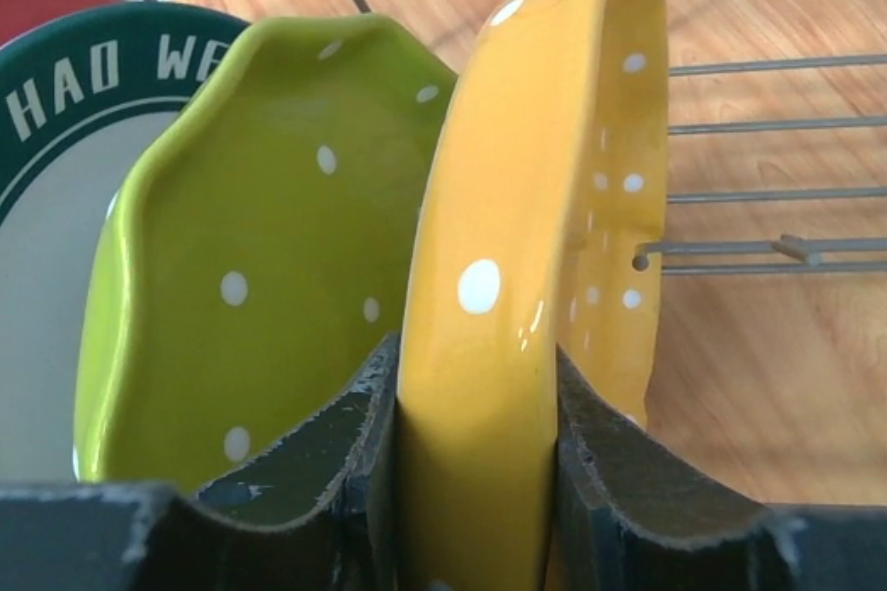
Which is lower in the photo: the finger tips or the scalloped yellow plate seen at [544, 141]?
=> the finger tips
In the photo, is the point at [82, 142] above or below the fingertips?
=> above
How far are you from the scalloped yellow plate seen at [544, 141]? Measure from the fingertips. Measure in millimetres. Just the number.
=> 54
